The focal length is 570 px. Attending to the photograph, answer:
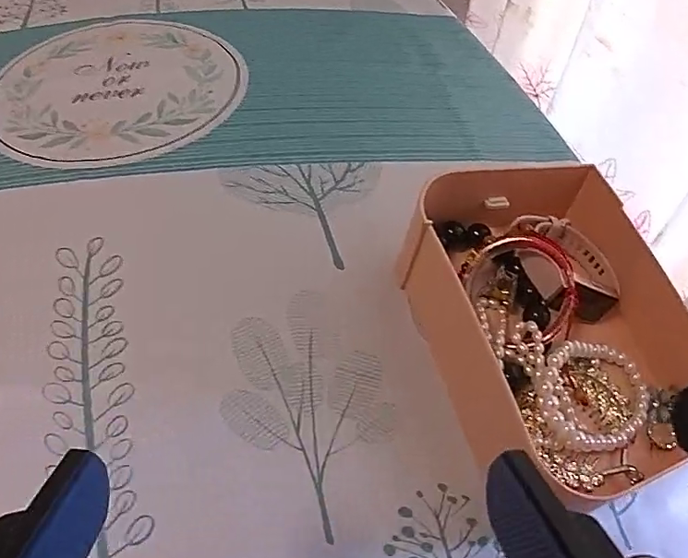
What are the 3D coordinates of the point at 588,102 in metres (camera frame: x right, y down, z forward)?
(0.263, -0.188, 0.546)

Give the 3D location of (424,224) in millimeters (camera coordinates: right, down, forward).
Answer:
(37, -25, 259)

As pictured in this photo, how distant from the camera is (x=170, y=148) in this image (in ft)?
1.12

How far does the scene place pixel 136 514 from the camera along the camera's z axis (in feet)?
0.66

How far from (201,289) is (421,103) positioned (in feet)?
0.77

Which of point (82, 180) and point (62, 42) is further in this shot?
point (62, 42)

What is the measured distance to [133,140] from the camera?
34.0 cm

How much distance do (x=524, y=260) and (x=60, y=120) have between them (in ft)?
1.02

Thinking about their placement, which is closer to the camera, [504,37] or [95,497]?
[95,497]

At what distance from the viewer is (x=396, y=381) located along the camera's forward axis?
0.858 ft

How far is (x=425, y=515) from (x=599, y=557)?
154 mm

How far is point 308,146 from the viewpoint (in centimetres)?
36.1

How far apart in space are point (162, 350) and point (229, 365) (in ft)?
0.10

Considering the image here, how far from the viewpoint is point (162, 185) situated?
1.042 feet

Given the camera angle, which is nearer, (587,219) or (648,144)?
(587,219)

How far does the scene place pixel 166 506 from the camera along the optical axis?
0.678 feet

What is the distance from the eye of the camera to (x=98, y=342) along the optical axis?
24.7 cm
